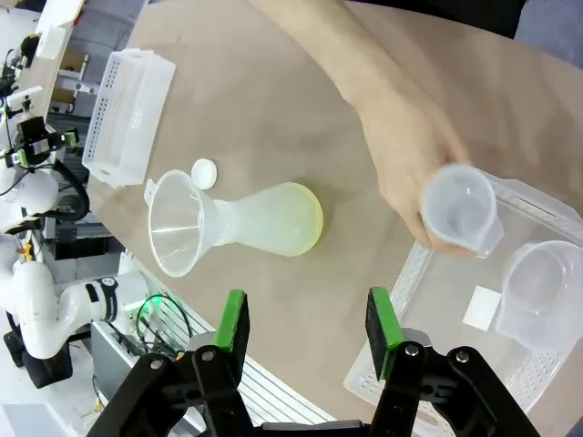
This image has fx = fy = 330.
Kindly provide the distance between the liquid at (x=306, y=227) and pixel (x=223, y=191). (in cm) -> around 19.4cm
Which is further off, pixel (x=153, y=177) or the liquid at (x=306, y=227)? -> pixel (x=153, y=177)
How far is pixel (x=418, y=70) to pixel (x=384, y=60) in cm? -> around 16.8cm
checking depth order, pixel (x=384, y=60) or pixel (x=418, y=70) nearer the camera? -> pixel (x=384, y=60)
